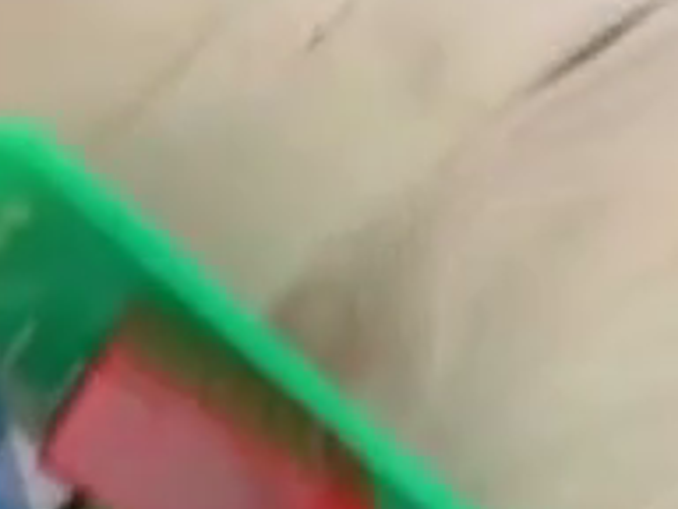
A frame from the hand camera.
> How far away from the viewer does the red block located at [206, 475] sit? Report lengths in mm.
193
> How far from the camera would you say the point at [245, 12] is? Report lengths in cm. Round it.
23
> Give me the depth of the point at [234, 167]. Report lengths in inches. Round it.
9
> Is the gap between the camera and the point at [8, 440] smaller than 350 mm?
Yes.
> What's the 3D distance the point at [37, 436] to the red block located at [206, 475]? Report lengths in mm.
39
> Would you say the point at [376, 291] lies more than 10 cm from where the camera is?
Yes.
